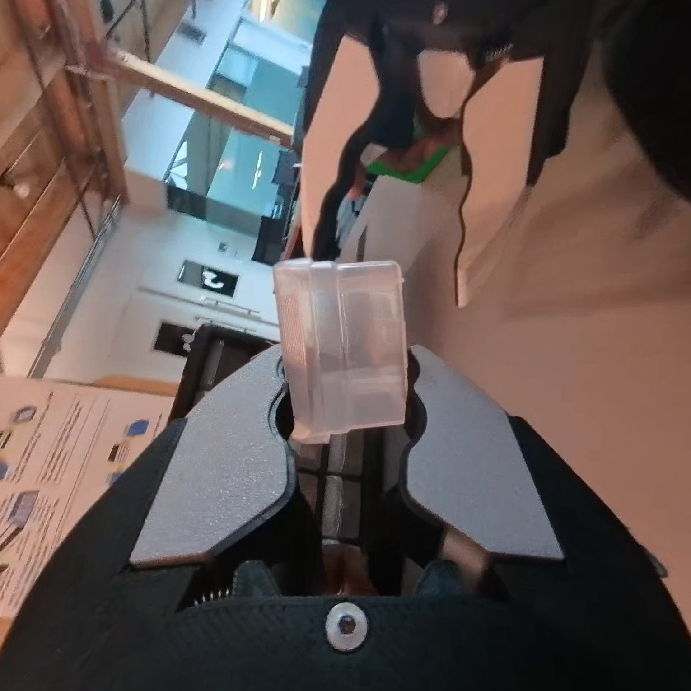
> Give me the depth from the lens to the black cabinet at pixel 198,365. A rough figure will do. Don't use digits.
Thirty-six centimetres.
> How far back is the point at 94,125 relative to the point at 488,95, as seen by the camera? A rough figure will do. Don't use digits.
Four hundred forty-five centimetres.
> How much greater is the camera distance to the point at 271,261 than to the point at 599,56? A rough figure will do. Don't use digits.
Three hundred twenty centimetres.
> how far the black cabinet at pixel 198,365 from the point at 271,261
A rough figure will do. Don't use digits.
Three hundred twenty-two centimetres.
